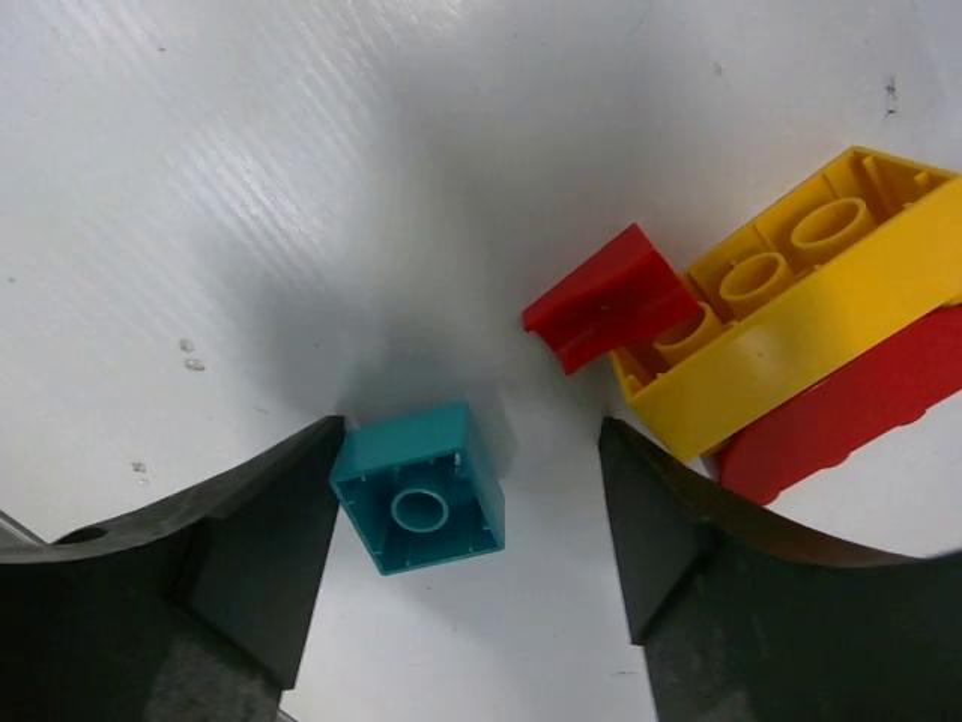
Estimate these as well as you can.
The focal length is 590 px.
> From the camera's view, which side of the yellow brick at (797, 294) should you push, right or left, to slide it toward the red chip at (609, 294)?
right
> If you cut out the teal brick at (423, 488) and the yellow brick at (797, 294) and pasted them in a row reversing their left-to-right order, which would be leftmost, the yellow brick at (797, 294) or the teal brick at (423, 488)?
the yellow brick
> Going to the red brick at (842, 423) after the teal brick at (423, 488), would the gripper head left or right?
right
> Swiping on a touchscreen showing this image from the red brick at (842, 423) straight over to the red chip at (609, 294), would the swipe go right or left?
left
